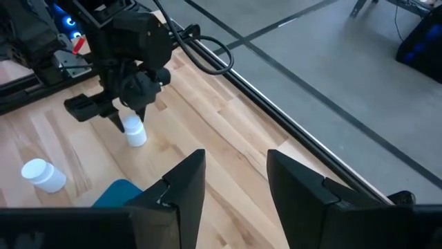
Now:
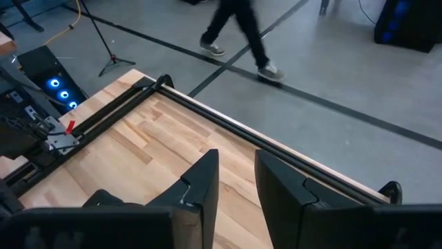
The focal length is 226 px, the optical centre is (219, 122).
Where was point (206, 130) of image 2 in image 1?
[228, 93]
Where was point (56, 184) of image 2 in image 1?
[59, 105]
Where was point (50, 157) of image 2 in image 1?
[58, 76]
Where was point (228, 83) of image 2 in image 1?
[243, 58]
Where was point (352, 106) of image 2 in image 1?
[356, 115]
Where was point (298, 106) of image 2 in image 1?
[305, 100]
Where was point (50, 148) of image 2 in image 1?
[60, 66]
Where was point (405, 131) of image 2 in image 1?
[398, 152]
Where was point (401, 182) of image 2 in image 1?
hidden
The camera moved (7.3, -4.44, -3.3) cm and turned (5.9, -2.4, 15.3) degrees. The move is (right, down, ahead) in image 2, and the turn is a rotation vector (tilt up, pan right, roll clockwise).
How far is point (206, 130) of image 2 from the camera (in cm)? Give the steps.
Same point in image 1: (228, 93)
Lens distortion: small
Without the rotation = (228, 93) rotated by (-5.9, 2.4, -15.3) degrees = (232, 114)
Disparity in x = 232 - 206 = 26 px
Pixels from centre = 232 - 219 = 13 px
Depth = (focal length × move right - pixels from centre × move ahead) / disparity = (226 × 7.3 - 13 × (-3.3)) / 26 = (1649.8 - (-42.9)) / 26 = 1692.7 / 26 = 65.1 cm
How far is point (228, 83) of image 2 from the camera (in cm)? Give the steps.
Same point in image 1: (243, 58)
Lens distortion: small
Without the rotation = (243, 58) rotated by (-5.9, 2.4, -15.3) degrees = (237, 77)
Disparity in x = 237 - 228 = 9 px, too small to triangulate
Depth by eye ≈ 213.8 cm
